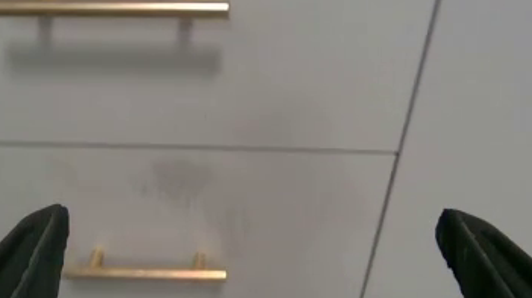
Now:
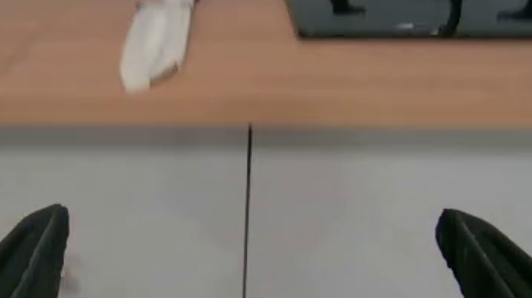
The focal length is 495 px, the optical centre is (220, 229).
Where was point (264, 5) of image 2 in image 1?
out of view
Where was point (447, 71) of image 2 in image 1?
out of view
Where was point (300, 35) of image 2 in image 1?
out of view
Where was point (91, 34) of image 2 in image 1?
out of view
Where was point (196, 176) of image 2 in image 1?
out of view
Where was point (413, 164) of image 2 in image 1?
out of view
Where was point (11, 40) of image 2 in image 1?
out of view
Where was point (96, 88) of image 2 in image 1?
out of view
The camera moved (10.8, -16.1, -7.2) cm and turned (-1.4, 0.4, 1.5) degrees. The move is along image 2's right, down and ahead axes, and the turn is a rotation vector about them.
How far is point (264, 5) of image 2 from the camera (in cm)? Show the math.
Same point in image 1: out of view, so can't triangulate
Depth by eye ≈ 37.3 cm
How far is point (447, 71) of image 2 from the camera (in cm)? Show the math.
Same point in image 1: out of view, so can't triangulate
Depth by eye ≈ 30.8 cm
